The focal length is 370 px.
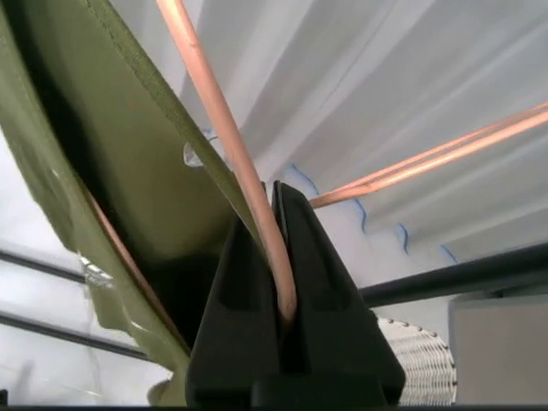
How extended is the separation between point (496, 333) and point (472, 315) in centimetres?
9.9

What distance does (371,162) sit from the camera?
1.109 meters

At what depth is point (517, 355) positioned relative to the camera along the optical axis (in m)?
1.193

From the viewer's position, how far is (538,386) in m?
1.120

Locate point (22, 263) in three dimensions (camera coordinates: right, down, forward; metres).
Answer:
(-0.648, 0.148, 0.888)

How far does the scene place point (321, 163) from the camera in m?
1.203

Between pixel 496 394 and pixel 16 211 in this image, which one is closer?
pixel 16 211

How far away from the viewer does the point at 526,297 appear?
1223 mm

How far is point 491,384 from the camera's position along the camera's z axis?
48.35 inches

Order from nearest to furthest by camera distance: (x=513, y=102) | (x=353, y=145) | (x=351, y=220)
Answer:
(x=513, y=102) < (x=353, y=145) < (x=351, y=220)

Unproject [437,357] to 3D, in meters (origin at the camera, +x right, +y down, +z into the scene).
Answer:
(0.348, 0.326, 0.824)

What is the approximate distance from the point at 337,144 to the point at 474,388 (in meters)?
0.930

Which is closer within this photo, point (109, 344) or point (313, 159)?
point (109, 344)

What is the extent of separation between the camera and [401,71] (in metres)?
0.814

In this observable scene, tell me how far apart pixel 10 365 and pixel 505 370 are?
1.404 meters

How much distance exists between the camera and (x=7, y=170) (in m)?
0.960

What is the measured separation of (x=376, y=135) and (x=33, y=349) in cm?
102.9

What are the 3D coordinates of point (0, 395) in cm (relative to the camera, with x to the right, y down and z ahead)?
(-62.1, 43.3, 77.5)

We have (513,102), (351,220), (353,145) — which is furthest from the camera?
(351,220)

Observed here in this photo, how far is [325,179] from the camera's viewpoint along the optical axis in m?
1.263

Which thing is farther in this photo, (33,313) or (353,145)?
(353,145)

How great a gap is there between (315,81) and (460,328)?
1.048 m

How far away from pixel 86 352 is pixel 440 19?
42.14 inches
